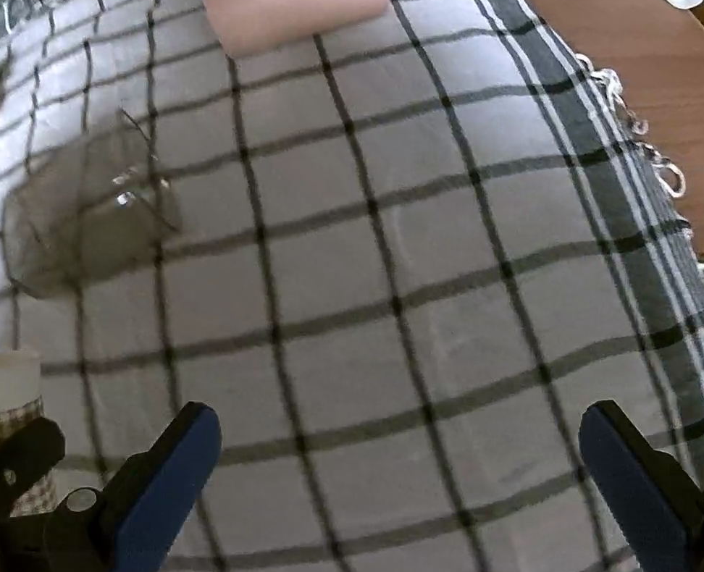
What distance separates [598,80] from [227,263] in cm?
26.0

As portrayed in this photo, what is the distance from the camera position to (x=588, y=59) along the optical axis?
24.9cm

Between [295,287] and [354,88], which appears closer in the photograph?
[295,287]

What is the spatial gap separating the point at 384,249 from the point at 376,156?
0.055m

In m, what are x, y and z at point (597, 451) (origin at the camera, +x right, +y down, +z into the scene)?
(0.058, 0.040, 0.090)

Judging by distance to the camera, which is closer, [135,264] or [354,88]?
[135,264]

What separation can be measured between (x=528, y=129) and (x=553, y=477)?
192 millimetres

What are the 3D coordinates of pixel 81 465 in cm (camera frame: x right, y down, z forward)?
(-15.2, 9.8, 20.0)

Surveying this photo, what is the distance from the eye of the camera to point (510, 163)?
0.231 metres

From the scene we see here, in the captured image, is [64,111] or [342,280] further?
[64,111]

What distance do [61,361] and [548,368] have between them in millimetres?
264

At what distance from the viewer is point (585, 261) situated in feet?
0.693

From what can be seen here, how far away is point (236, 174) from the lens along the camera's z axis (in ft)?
0.792

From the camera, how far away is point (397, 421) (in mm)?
197

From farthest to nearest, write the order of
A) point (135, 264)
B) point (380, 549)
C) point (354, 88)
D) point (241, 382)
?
point (354, 88) → point (135, 264) → point (241, 382) → point (380, 549)

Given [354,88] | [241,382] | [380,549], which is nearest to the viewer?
[380,549]

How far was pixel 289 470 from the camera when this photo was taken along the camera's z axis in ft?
0.638

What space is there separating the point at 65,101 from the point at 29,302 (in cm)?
16.1

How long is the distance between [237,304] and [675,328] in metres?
0.234

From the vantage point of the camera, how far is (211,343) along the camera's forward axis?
0.215 metres

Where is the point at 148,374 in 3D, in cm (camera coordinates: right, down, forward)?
(-10.7, 4.6, 21.2)

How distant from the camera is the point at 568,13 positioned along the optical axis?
277 mm

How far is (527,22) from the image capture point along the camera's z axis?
0.258 m
